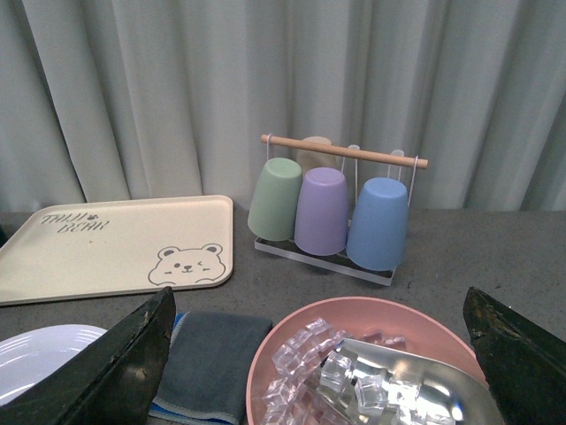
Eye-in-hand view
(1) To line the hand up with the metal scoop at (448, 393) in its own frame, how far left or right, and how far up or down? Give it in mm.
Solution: right 123 mm / down 190 mm
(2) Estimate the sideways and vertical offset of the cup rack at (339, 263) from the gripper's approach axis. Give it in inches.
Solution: right 3.0 in / down 10.3 in
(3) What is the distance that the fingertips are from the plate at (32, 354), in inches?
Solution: 17.6 in
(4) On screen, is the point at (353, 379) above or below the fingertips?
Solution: below
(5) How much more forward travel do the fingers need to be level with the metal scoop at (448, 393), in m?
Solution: 0.094 m
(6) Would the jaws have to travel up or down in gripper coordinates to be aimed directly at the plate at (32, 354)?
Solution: down
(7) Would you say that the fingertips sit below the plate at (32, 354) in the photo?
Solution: no
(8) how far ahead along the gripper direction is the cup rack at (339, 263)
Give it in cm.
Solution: 35.5 cm
